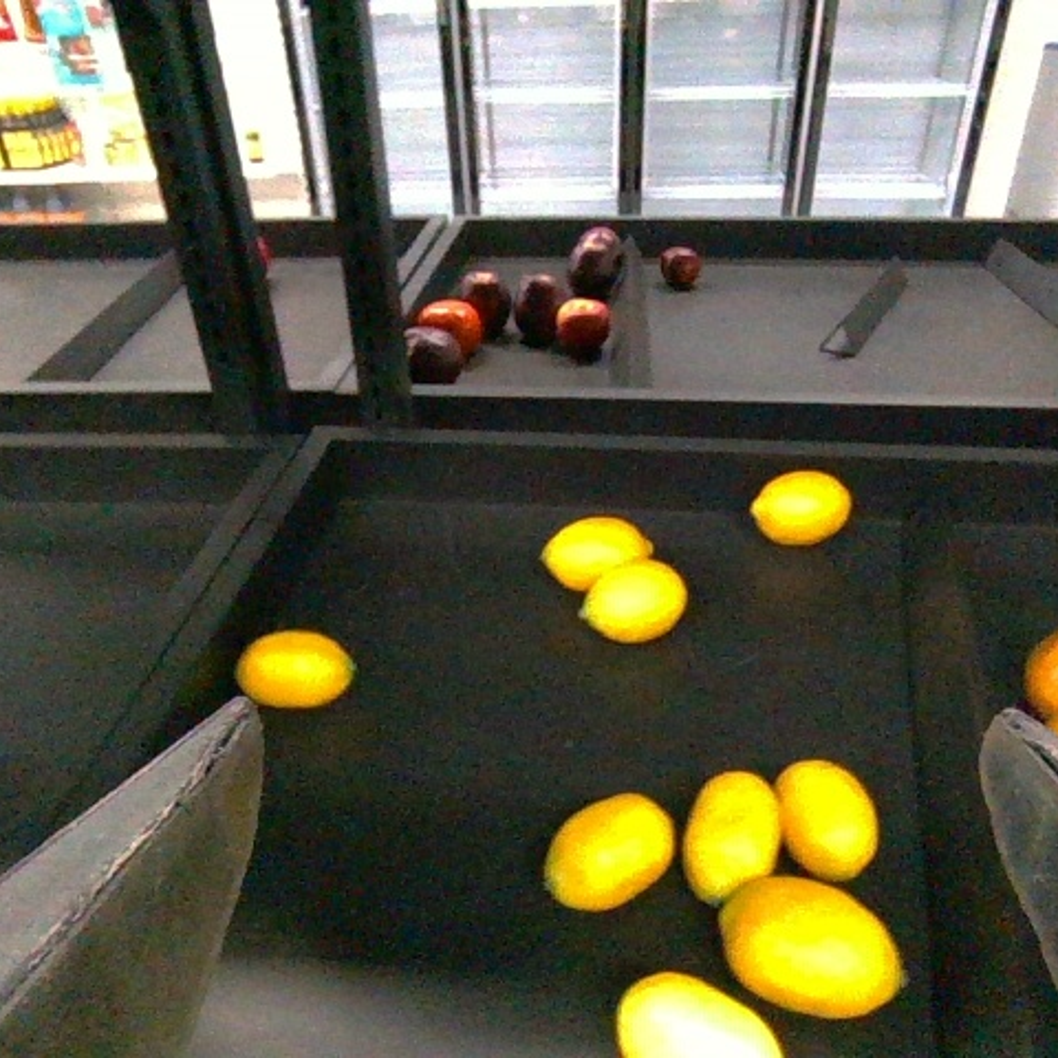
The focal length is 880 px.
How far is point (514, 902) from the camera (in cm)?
54.4
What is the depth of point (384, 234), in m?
0.80
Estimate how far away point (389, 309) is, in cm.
83.0
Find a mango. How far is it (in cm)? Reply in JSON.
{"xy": [807, 944], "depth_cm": 45.0}
